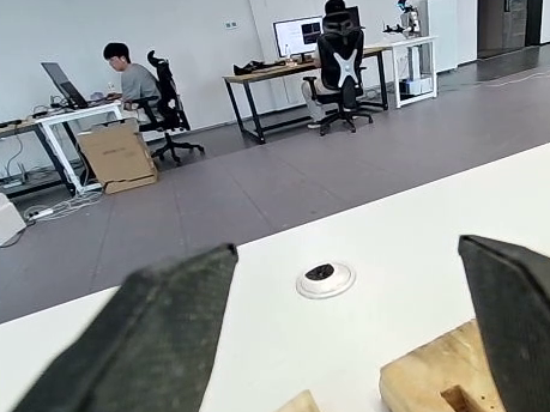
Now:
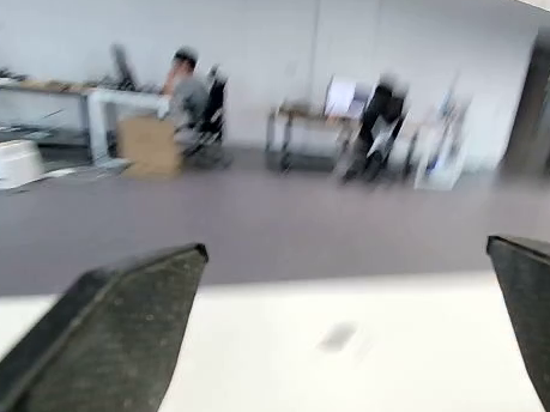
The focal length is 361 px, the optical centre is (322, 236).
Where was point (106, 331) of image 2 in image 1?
on the gripper
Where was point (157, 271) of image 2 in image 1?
on the gripper
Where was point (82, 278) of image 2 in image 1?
on the gripper
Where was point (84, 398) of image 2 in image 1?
on the gripper
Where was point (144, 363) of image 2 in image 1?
on the gripper
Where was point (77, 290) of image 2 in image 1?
on the gripper
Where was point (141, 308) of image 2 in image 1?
on the gripper
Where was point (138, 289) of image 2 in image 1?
on the gripper
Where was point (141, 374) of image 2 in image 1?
on the gripper
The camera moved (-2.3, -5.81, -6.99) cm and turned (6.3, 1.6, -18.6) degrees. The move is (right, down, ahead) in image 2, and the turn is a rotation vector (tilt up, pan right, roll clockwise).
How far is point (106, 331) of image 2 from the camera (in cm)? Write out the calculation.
Match in image 1: it moves with the camera, so can't triangulate
Depth ≈ 5.7 cm
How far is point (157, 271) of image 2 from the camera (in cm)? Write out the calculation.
Match in image 1: it moves with the camera, so can't triangulate
Depth ≈ 7.4 cm
